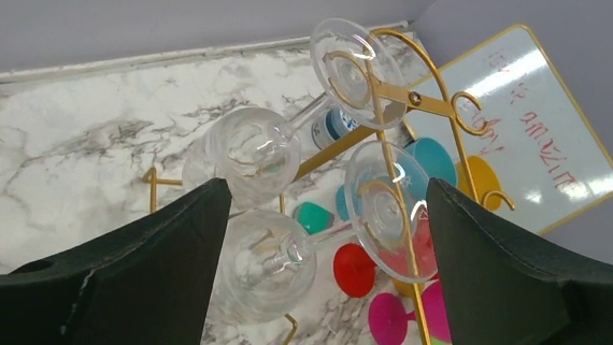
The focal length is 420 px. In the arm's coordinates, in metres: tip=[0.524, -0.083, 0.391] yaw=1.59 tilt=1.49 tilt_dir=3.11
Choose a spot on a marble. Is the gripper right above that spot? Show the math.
Marble: at (81, 138)
Where the gripper would land: (104, 332)
Gap right in the image ≈ -0.080 m
Gap up in the image ≈ 0.184 m
Image right, in the arm's axes = (cos(yaw), sin(yaw)) = (cos(1.59), sin(1.59)) = (-0.019, 1.000)
Image up, in the arm's axes = (-sin(yaw), cos(yaw)) = (-1.000, -0.019)
Move = gap right * image right + gap up * image up = -0.080 * (-0.019, 1.000) + 0.184 * (-1.000, -0.019) = (-0.182, -0.083) m
Goal = tip + move = (0.524, -0.083) + (-0.182, -0.083) = (0.342, -0.166) m
Distance to move = sqrt((-0.182)^2 + (-0.083)^2) = 0.200 m
Lined up (within 0.02 m)? 0.200 >= 0.02, so no
